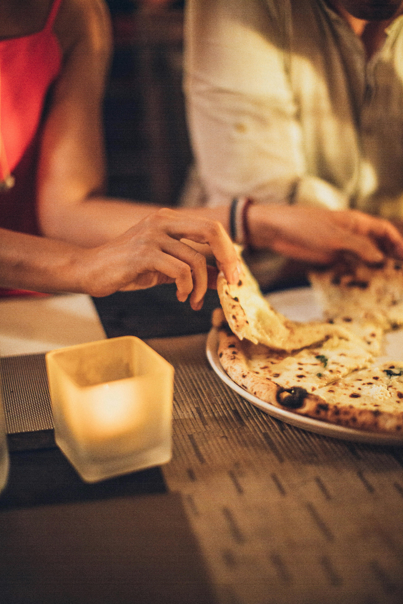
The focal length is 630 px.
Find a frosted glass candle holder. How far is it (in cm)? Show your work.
Location: (111, 406)
Edges: (97, 342), (125, 472)
Span in the image = sqrt((125 - 97)^2 + (472 - 342)^2) = 133 px
True span: about 8.1 cm
Depth = focal length * true span / span in the image = 630 * 8.1 / 133 = 38.4 cm
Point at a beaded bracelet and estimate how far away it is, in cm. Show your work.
Location: (239, 220)
Edges: (239, 197), (240, 243)
Span in the image = sqrt((240 - 239)^2 + (243 - 197)^2) = 46 px
True span: about 5.1 cm
Depth = focal length * true span / span in the image = 630 * 5.1 / 46 = 69.8 cm
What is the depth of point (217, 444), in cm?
41.4
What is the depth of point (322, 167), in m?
0.894
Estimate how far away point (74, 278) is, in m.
0.519
